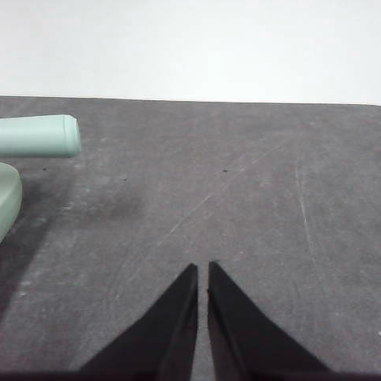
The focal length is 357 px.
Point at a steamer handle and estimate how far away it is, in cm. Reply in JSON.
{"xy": [16, 136], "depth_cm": 25.3}
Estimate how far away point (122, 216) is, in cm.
36.8
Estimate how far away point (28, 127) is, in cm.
25.6
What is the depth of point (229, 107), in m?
0.69
